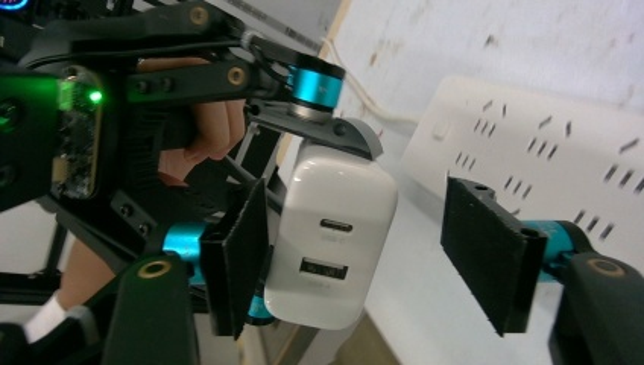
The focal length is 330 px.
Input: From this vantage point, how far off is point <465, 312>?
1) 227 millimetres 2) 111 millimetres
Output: 1
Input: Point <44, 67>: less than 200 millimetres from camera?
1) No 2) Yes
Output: 2
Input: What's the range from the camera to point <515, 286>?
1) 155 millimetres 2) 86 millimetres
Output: 2
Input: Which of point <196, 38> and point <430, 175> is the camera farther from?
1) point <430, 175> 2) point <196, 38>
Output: 1
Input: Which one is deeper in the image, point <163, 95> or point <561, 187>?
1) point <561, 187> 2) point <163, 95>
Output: 1
